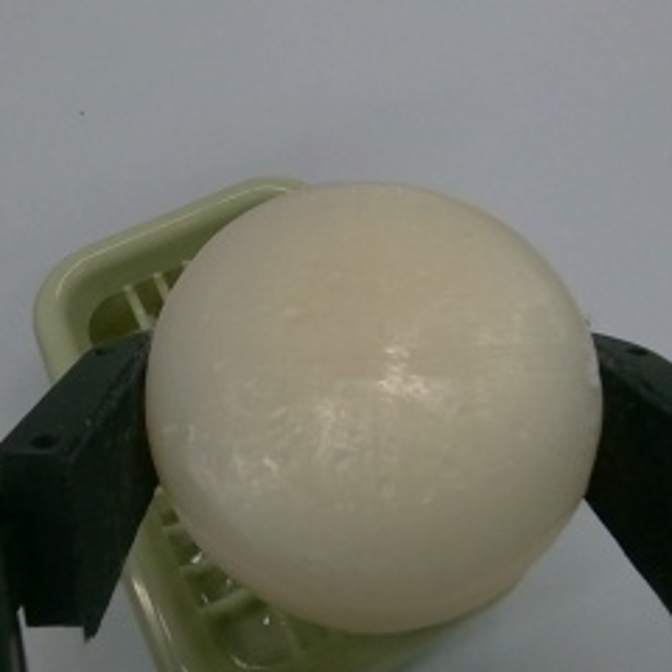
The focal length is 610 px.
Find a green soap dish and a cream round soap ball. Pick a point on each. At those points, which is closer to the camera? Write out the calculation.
Green soap dish: pixel (211, 628), depth: about 12.8 cm
Cream round soap ball: pixel (373, 399), depth: about 7.1 cm
Compare the depths: 7.1 < 12.8
Answer: cream round soap ball
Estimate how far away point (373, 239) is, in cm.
7.9
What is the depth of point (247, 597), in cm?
13.5
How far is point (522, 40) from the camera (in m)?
0.236
